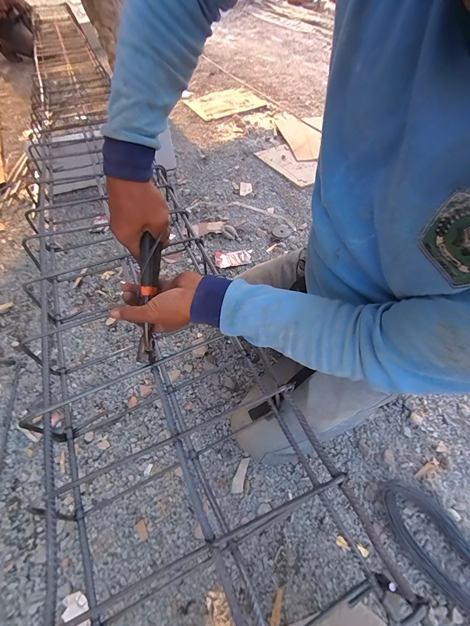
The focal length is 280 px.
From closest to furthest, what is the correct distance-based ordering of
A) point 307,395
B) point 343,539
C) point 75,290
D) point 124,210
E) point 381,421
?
point 124,210 < point 307,395 < point 343,539 < point 381,421 < point 75,290

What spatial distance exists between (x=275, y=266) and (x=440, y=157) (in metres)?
0.48

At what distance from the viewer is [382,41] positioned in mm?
188

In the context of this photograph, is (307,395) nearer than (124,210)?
No

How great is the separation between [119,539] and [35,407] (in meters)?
0.37

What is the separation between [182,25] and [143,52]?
50 millimetres

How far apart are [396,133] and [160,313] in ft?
0.98

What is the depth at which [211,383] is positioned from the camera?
0.74m

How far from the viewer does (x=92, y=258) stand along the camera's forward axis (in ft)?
3.32

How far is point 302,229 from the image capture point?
1092 mm

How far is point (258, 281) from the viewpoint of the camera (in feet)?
2.14

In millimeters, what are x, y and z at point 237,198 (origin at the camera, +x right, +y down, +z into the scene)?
(13, -502, 1220)

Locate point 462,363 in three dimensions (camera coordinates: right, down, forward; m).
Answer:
(0.177, 0.040, 0.216)

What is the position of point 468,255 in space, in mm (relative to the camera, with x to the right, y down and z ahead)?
(147, -36, 176)

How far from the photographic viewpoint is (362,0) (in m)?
0.19

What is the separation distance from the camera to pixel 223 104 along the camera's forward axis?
1785 mm

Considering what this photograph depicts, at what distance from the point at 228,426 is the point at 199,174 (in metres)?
1.17

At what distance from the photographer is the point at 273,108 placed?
1825mm

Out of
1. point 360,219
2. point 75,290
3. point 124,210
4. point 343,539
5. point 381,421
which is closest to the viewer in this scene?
point 360,219

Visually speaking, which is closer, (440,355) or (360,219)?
(440,355)

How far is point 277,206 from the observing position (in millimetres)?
1185

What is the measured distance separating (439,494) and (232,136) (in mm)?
1775

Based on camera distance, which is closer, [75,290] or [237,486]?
[237,486]
